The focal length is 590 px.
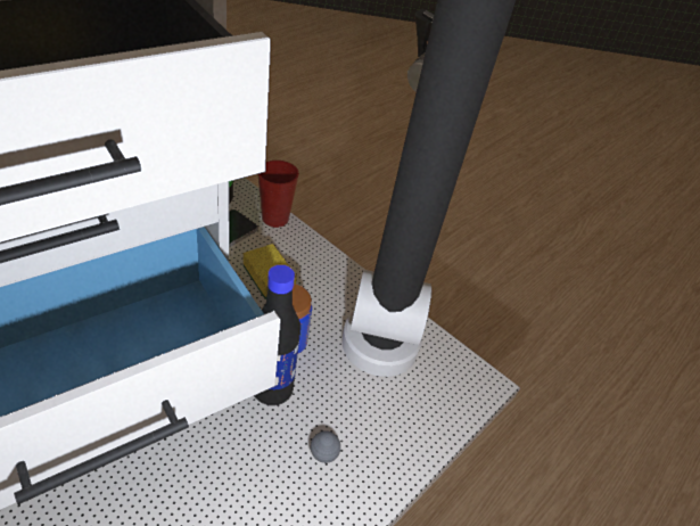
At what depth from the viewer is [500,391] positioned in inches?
34.86

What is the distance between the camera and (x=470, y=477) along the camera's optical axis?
1.494 m

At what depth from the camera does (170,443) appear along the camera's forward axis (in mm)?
751

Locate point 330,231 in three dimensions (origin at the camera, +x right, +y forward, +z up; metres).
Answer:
(-0.070, 2.093, 0.112)

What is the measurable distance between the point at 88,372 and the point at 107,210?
0.280 meters

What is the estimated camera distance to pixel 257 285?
957mm

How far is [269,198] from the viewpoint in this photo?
1025 mm

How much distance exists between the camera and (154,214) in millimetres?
594

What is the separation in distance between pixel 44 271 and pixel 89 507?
298 mm

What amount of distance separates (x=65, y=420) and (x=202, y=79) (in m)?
0.314

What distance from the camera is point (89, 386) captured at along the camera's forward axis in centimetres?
49.8

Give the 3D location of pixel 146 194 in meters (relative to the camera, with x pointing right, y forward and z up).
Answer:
(-0.158, 0.448, 0.053)

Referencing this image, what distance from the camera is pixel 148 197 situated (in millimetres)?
451

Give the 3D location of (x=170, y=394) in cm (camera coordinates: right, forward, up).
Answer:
(-17.4, 56.0, -12.7)

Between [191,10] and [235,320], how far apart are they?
0.337 meters

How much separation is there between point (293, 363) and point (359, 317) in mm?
114

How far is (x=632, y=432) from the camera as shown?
1663mm

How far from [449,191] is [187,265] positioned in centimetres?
33.3
